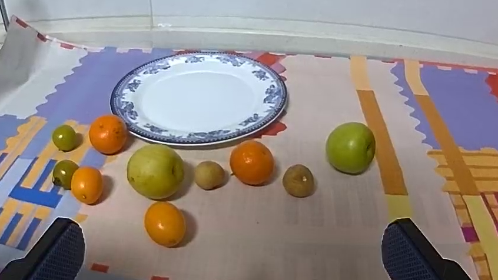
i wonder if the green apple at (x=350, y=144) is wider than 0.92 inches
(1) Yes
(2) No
1
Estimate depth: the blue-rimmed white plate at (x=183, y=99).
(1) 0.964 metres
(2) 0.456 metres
2
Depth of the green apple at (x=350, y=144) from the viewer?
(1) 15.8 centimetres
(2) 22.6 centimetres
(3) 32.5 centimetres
3
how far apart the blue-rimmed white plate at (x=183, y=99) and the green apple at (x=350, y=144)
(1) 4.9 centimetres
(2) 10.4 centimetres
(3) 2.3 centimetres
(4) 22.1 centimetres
4
